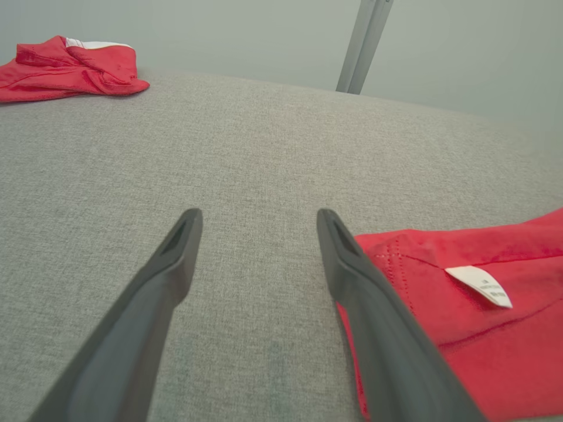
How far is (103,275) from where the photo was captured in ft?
0.534

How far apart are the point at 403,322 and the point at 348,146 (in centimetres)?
25.1

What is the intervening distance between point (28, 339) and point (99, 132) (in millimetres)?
191

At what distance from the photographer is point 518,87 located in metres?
0.770

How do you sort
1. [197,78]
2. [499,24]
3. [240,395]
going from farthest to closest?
[499,24] > [197,78] > [240,395]

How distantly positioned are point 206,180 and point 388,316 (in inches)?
7.36

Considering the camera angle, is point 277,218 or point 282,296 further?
point 277,218

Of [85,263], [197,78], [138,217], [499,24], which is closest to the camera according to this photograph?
[85,263]

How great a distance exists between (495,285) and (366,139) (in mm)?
189

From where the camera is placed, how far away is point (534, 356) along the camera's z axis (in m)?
0.171

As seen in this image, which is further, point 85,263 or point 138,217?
point 138,217

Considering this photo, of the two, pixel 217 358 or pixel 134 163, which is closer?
pixel 217 358

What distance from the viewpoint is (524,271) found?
0.188 meters

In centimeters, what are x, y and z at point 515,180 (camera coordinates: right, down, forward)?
(23.6, -3.1, 30.7)

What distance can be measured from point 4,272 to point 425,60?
2.861 ft

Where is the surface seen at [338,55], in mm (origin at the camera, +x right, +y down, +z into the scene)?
(139, -379, 700)

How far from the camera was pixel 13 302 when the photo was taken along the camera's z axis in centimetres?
14.3

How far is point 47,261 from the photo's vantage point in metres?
0.161

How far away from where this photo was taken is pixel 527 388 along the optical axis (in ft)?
0.524

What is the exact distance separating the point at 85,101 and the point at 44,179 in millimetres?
144

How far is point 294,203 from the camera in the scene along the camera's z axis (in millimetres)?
227

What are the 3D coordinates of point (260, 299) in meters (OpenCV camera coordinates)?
(-0.013, 0.053, 0.172)

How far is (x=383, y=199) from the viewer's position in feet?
0.813
